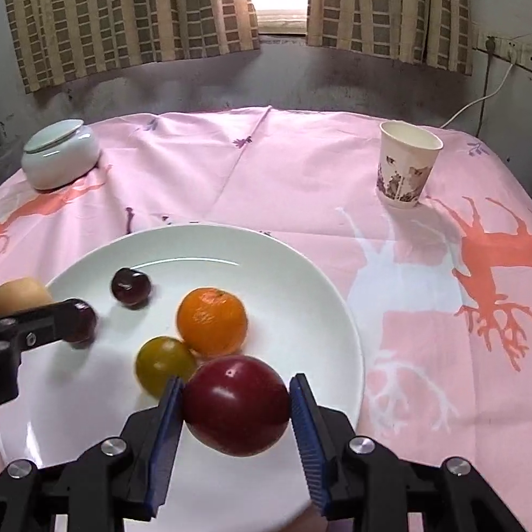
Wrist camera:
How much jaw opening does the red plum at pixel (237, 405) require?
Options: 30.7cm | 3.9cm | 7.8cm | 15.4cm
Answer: 3.9cm
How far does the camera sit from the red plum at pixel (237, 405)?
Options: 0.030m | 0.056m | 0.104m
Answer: 0.104m
